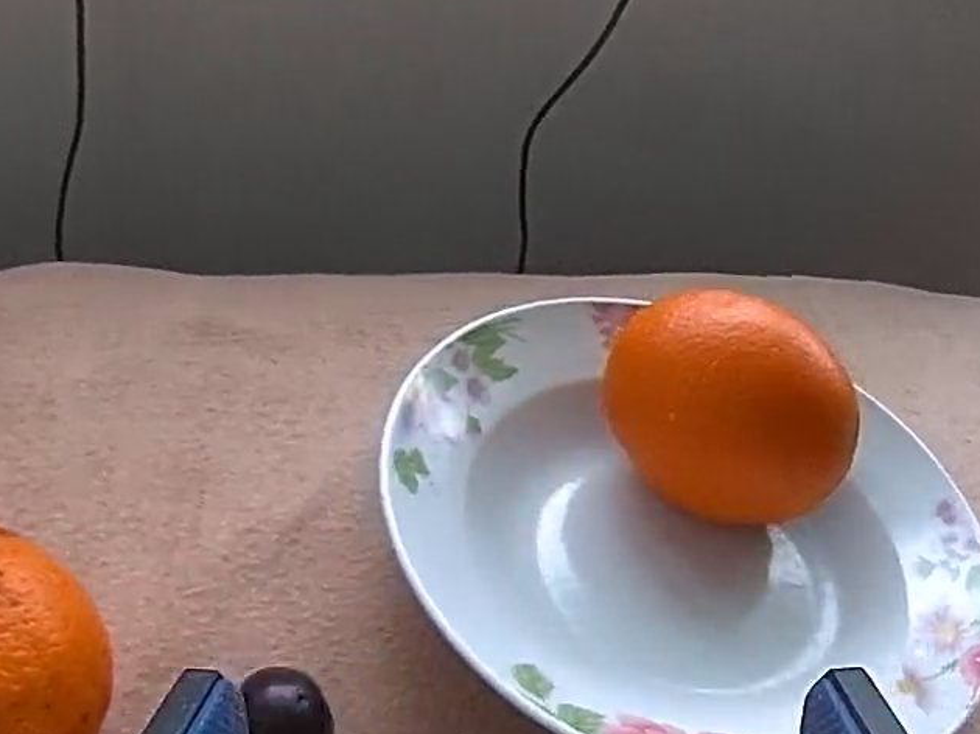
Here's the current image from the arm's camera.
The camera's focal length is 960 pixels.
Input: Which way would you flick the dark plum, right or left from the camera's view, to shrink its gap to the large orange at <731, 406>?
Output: right
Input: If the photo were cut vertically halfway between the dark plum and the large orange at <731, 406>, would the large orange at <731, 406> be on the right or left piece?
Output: right
